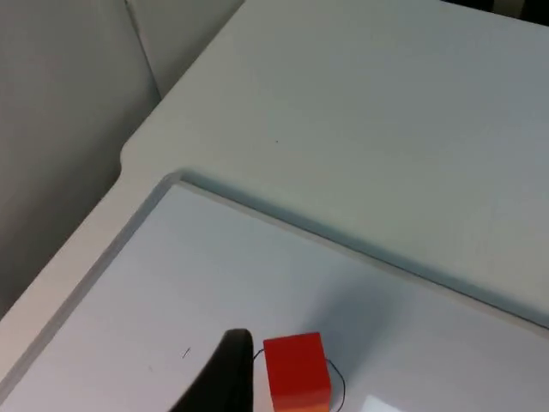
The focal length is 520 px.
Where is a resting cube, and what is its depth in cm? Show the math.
Position in the image: (300, 385)
Opposite edges: (269, 379), (327, 371)
Span in pixels = sqrt((327 - 269)**2 + (379 - 371)**2) = 59 px
True span ~ 4.9 cm
Depth = focal length * true span / span in pixels = 520 * 4.9 / 59 = 43.2 cm
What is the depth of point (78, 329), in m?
0.576
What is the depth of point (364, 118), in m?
0.727
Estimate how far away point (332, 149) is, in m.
0.699
